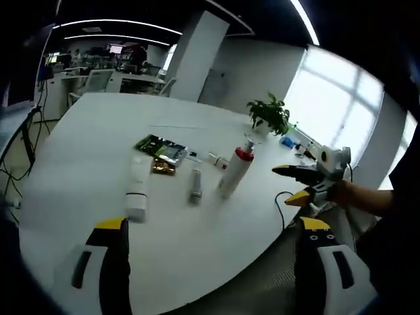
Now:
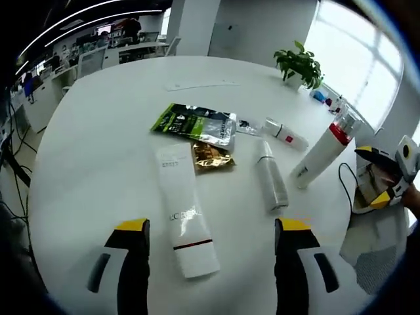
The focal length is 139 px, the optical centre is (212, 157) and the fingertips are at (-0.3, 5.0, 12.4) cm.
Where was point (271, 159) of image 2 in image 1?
[197, 172]
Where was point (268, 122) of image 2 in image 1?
[210, 155]
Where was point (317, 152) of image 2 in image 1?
[229, 168]
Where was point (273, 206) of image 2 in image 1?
[190, 196]
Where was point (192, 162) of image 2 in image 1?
[150, 166]
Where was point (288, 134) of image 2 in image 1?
[223, 163]
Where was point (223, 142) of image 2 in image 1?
[173, 161]
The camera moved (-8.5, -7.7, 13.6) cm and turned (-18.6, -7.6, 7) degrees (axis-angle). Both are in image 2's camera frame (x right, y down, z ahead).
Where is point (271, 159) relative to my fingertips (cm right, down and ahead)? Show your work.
Same point in image 1: (197, 172)
Lens distortion: too large to triangulate
Depth by eye ≈ 20.7 cm
Right of the camera ≈ 9.3 cm
Down from the camera ≈ 0.4 cm
From the fingertips = (right, down, depth) - fingertips = (9.3, 0.4, 20.7) - (-0.3, 5.0, 12.4) = (9.6, -4.6, 8.3) cm
If I closed now, would that point be between the fingertips? no
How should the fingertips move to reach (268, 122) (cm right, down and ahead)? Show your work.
Same point in image 1: (210, 155)
Lens distortion: too large to triangulate
Depth by eye ≈ 29.2 cm
Right of the camera ≈ 12.8 cm
Down from the camera ≈ -7.9 cm
From the fingertips = (right, down, depth) - fingertips = (12.8, -7.9, 29.2) - (-0.3, 5.0, 12.4) = (13.1, -12.9, 16.8) cm
If I closed now, would that point be between the fingertips? no
